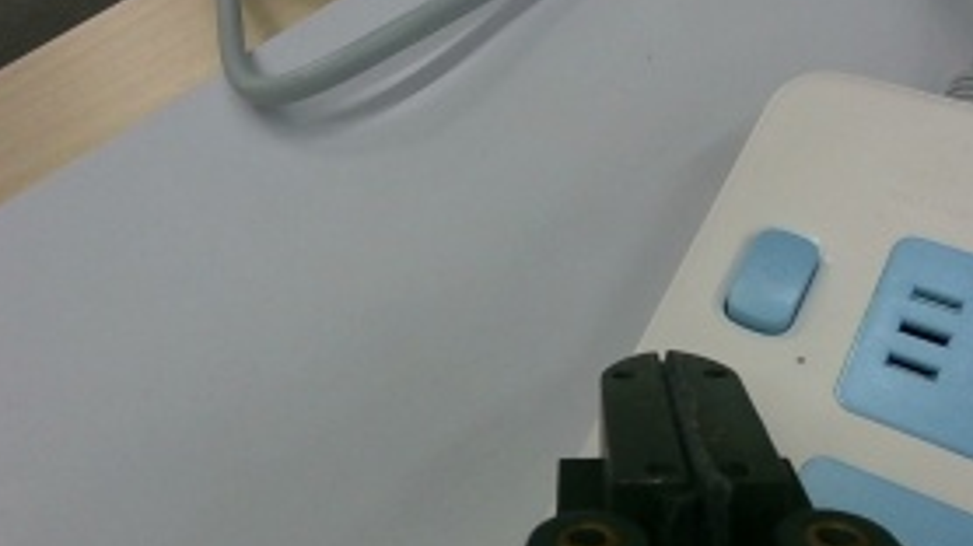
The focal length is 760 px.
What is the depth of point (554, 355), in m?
0.161
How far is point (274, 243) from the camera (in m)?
0.186
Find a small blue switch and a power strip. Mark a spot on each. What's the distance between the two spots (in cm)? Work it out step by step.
Small blue switch: pixel (775, 267), depth ≈ 12.7 cm
Power strip: pixel (915, 285), depth ≈ 12.4 cm
Gap in the image plane ≈ 2.2 cm
Depth gap = 12.7 - 12.4 = 0.3 cm
Straight-line distance = √(gap in the image plane² + depth gap²) = √(2.2² + 0.3²) = 2.2 cm
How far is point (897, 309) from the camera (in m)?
0.122
